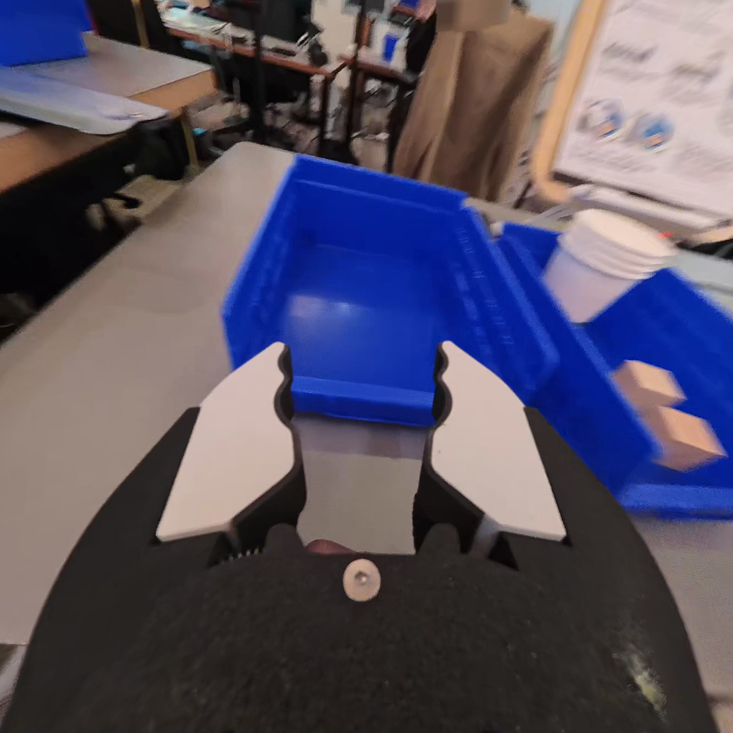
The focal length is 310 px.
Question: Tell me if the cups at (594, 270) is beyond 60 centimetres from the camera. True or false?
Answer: false

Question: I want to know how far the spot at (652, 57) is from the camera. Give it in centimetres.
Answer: 36.4

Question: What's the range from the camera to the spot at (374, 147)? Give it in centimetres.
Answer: 320.4

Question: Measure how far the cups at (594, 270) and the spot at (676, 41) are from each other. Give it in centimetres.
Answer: 32.0

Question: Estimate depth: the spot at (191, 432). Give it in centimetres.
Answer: 8.1

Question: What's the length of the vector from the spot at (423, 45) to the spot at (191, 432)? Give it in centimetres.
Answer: 206.7

